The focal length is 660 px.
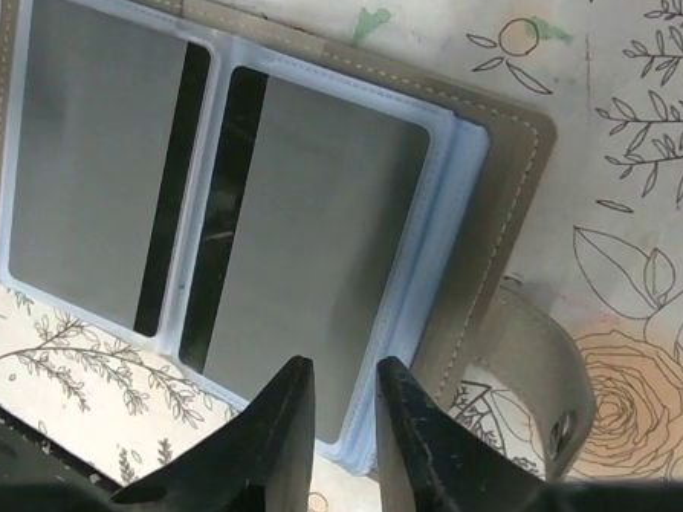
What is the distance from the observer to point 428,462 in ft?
0.274

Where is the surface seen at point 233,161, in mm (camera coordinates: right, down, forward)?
(-27, -24, 169)

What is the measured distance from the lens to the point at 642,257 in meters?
0.145

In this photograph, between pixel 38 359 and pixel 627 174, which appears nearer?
pixel 627 174

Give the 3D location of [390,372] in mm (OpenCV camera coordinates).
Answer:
(10, 23, 128)

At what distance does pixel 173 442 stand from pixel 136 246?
69 millimetres

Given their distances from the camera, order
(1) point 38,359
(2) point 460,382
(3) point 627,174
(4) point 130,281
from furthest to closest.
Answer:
1. (1) point 38,359
2. (4) point 130,281
3. (2) point 460,382
4. (3) point 627,174

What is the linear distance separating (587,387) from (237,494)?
10.5 centimetres

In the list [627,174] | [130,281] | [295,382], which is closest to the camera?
[295,382]

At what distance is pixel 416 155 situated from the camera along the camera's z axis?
14.9 cm

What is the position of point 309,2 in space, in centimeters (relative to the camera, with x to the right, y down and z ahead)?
(-0.8, -6.2, 16.4)

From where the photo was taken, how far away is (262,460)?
8.5cm

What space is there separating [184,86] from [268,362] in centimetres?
7.5

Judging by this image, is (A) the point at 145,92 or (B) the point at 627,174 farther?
(A) the point at 145,92

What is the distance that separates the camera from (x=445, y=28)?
152 millimetres

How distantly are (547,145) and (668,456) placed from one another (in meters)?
0.078

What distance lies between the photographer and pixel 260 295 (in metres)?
0.173

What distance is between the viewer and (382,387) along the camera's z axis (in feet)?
0.410

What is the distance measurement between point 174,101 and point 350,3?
51 millimetres

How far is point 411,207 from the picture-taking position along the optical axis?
0.499 feet

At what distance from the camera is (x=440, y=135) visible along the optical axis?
146 mm

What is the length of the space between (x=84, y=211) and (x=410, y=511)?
0.149 metres
